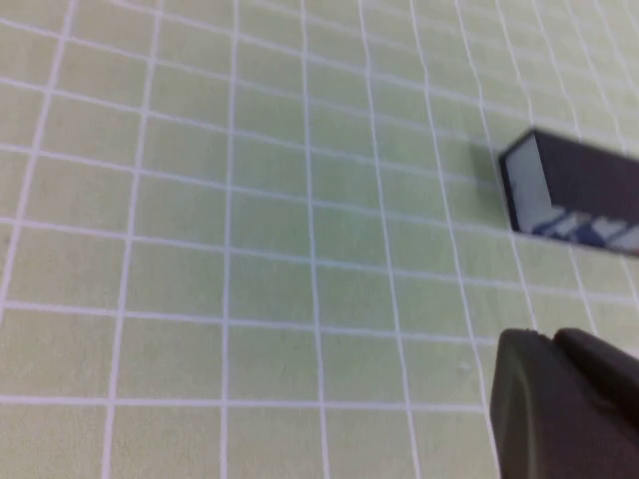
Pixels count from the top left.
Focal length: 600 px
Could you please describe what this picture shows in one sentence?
A dark, box-shaped object with pale markings near its base sits on a pale greenish surface with a grid of light lines, with a dark gripper part at the lower right.
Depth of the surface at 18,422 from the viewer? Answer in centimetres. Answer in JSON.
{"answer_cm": 22.6}
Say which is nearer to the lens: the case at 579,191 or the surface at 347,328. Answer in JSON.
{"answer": "surface at 347,328"}
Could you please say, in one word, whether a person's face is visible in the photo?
No
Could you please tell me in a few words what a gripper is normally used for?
Grasping and holding objects.
